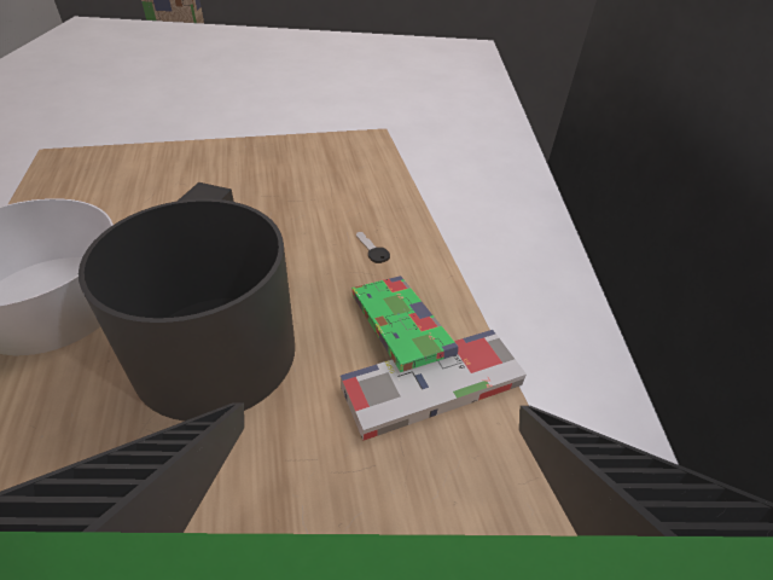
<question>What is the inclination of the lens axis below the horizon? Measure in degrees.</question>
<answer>43</answer>
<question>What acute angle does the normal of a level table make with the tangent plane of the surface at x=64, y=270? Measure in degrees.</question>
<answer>90</answer>
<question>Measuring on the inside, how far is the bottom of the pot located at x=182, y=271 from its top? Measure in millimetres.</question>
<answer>96</answer>
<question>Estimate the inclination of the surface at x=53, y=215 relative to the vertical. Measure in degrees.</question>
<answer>3</answer>
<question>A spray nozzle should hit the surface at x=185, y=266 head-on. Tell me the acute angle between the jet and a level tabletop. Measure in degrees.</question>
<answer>0</answer>
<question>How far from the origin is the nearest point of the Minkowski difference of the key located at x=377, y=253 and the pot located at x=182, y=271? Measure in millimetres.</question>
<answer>104</answer>
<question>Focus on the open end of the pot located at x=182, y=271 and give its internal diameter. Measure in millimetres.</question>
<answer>114</answer>
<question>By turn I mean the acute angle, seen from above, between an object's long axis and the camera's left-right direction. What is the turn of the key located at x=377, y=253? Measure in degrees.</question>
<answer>58</answer>
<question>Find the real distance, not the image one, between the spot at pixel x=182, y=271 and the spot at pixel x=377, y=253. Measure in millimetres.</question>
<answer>173</answer>
